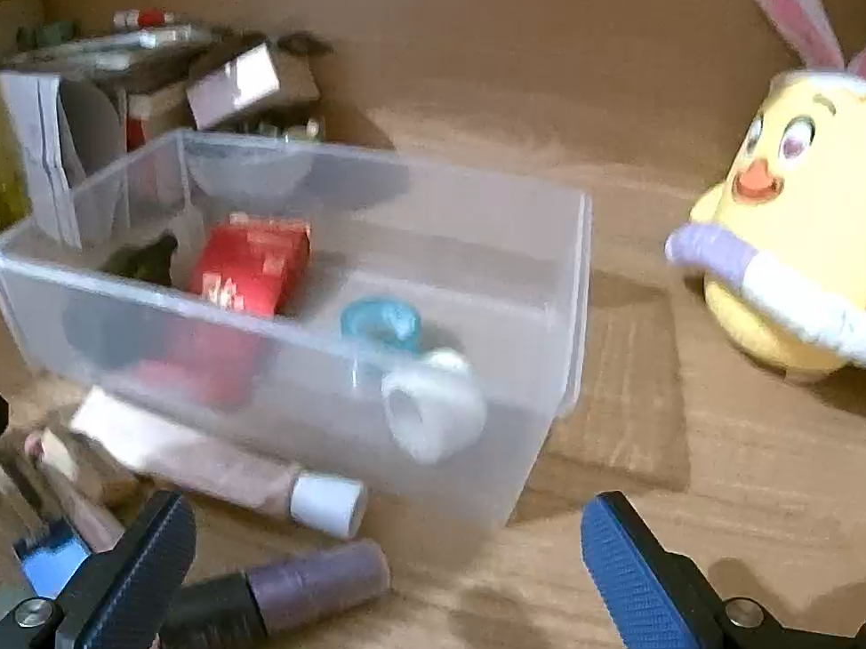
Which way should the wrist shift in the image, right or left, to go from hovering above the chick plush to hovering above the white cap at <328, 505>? Left.
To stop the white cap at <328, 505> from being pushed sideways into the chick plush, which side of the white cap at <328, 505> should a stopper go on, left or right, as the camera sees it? Right.
